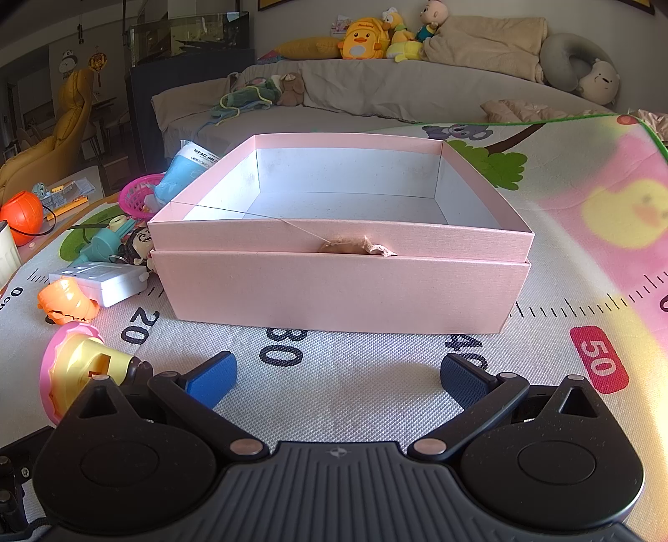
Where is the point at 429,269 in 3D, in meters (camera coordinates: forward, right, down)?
(0.139, 0.042, -0.006)

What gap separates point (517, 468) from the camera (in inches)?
1.75

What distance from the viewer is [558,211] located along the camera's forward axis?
29.8 cm

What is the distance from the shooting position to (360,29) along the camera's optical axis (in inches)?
44.87

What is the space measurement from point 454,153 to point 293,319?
199 mm

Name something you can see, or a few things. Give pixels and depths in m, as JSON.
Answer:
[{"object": "pink box", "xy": [342, 267], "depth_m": 0.141}]

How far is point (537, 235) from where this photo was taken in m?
0.265

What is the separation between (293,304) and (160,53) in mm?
2522

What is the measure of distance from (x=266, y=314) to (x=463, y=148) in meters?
0.525

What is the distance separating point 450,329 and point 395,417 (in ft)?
0.200

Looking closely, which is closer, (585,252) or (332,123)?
(585,252)

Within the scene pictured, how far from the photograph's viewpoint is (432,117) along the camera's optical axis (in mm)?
1003

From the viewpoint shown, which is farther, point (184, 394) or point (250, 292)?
point (250, 292)

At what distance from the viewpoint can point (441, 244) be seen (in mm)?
133

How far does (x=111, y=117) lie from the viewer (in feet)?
8.724

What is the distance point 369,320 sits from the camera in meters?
0.162

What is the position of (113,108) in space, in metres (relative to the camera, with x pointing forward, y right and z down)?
(2.621, -2.764, -2.149)

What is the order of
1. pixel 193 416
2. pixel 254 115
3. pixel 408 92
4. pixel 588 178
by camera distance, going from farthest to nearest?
pixel 254 115, pixel 408 92, pixel 588 178, pixel 193 416
